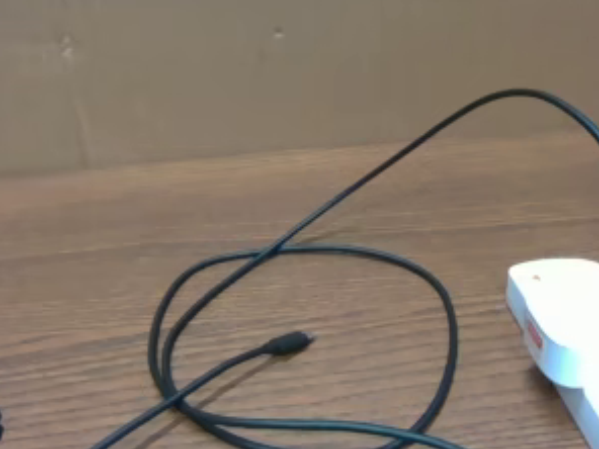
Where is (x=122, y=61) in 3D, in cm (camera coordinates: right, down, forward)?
(-16.1, -14.9, 58.8)

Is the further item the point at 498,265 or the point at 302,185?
the point at 302,185

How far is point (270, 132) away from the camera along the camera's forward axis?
62.4 cm

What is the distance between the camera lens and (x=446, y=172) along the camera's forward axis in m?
0.568

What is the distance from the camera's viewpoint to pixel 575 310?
31.7 cm

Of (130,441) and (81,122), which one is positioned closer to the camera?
(130,441)

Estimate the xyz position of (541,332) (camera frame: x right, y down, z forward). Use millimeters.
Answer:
(115, 51, 318)

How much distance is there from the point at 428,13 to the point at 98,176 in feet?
1.108

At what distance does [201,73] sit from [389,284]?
283 millimetres

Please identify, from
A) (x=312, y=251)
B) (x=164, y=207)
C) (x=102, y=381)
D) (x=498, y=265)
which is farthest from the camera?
(x=164, y=207)

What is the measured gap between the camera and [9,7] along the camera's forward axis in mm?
561

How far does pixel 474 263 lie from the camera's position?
0.447 meters

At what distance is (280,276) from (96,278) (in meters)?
0.130

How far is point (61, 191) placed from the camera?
591 millimetres

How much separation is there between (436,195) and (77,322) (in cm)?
28.8

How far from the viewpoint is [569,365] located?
307 millimetres

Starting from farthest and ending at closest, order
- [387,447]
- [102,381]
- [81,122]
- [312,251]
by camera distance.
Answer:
[81,122]
[312,251]
[102,381]
[387,447]

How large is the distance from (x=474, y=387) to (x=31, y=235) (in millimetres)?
359

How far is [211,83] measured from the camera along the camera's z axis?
0.601 meters

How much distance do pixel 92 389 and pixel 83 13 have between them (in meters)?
0.349

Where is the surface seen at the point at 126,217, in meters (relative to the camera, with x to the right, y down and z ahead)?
(-0.142, -0.007, 0.539)

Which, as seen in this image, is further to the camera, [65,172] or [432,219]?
[65,172]

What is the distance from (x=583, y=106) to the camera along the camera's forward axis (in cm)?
62.4
